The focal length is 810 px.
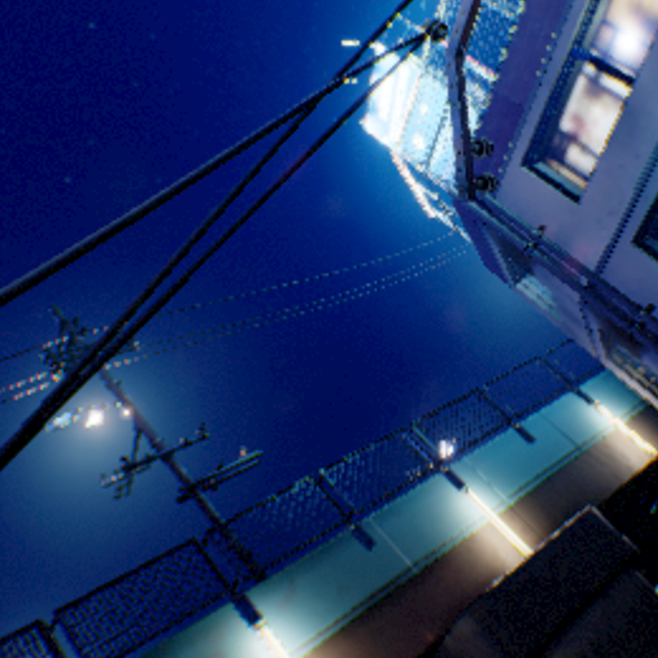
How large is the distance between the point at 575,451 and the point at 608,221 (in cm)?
600

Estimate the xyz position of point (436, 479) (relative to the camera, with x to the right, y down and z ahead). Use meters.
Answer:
(2.34, 3.03, 17.20)

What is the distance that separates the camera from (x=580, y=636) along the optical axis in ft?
46.7

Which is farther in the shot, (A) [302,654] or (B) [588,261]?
(B) [588,261]

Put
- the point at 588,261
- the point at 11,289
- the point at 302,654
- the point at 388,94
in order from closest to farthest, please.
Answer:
the point at 11,289 → the point at 302,654 → the point at 588,261 → the point at 388,94

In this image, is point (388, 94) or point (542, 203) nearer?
point (542, 203)

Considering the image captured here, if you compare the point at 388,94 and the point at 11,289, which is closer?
the point at 11,289

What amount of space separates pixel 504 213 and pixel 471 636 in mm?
8143

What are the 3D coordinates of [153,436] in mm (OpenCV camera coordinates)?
(-3346, 2011, 17379)

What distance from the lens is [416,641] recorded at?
14469mm

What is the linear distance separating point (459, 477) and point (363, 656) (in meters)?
4.47

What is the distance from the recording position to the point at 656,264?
1484 centimetres

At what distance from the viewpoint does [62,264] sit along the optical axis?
252 centimetres

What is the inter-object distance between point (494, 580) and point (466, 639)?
1.06m

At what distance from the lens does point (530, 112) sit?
1607cm

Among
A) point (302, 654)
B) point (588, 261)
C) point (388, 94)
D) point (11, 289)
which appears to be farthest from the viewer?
point (388, 94)

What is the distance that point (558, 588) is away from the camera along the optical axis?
14777mm

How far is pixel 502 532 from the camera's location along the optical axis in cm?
1656

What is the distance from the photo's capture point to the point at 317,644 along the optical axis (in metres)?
14.1

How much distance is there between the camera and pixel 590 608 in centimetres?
1469

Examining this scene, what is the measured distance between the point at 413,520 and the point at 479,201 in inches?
273

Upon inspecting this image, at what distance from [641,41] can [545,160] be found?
11.1 ft

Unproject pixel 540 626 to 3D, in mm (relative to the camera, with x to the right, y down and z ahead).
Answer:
(3677, 4964, 14132)
